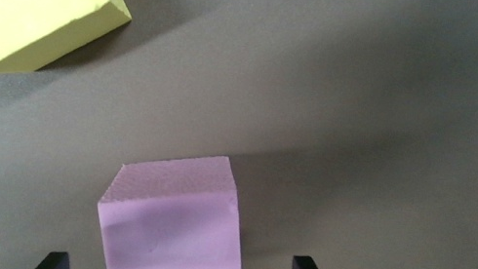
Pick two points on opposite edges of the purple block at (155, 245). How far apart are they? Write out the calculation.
Actual span ≈ 5.8 cm
Opposite edges: (104, 250), (238, 237)
Span in pixels = sqrt((238 - 104)^2 + (250 - 237)^2) = 135 px
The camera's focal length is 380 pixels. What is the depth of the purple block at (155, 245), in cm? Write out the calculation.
Depth = focal length * actual span / span in pixels = 380 * 5.8 / 135 = 16.3 cm
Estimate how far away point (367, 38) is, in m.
0.20
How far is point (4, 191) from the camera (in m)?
0.22
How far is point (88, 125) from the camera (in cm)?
21.2
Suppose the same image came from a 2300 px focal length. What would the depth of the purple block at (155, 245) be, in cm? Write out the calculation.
Depth = focal length * actual span / span in pixels = 2300 * 5.8 / 135 = 98.8 cm
